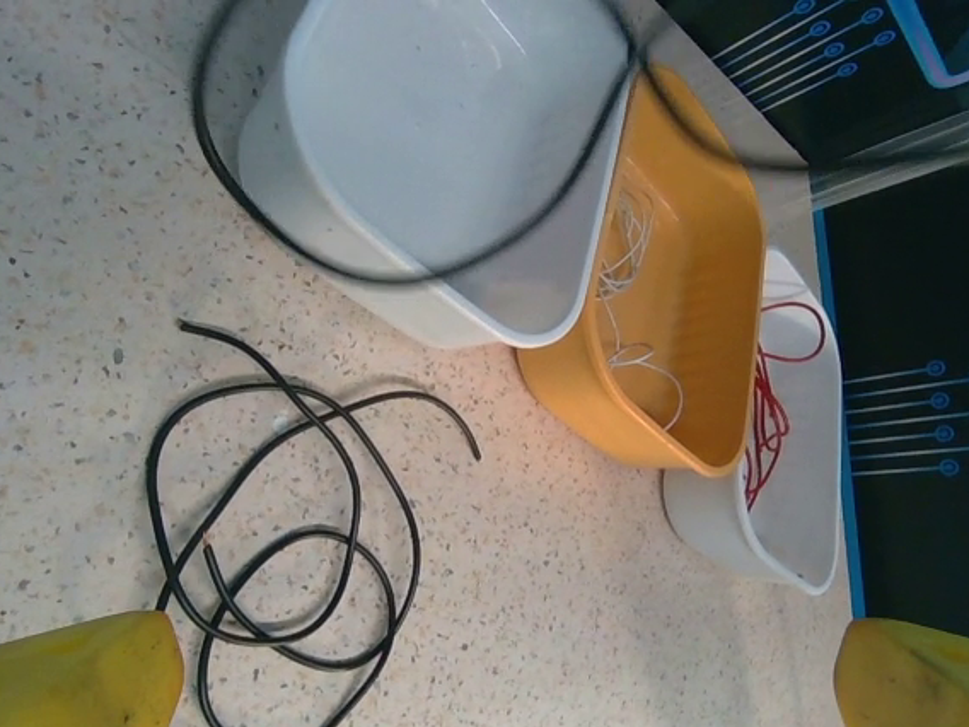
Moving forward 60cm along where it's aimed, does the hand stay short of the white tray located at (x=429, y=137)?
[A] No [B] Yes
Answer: [A] No
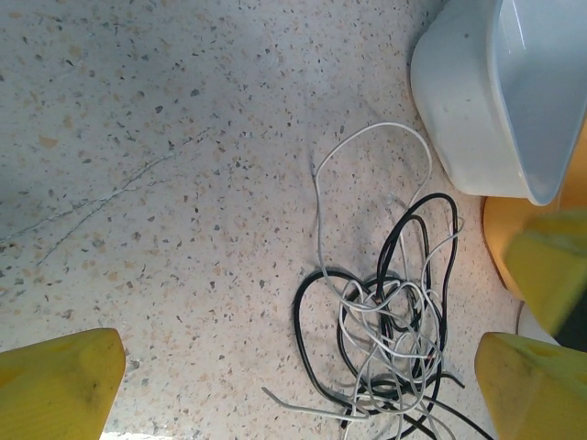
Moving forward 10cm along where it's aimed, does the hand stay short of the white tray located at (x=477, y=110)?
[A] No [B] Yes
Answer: [B] Yes
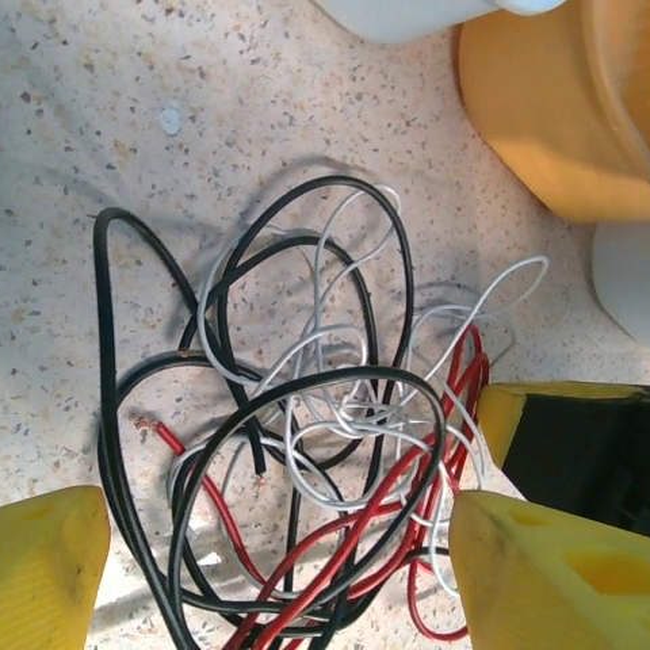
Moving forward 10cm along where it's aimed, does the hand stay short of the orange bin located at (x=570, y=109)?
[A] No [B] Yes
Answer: [B] Yes
